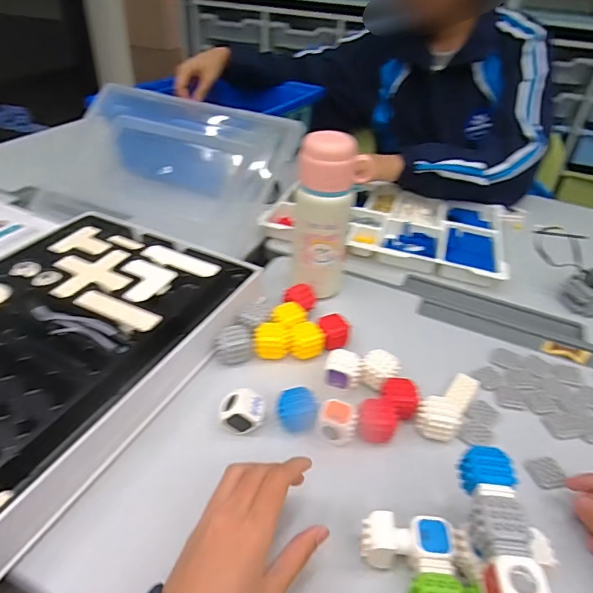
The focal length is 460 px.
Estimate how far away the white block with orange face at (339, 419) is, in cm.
44.2
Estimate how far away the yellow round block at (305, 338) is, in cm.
53.2
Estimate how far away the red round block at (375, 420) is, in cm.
44.3
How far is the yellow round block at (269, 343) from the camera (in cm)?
52.9
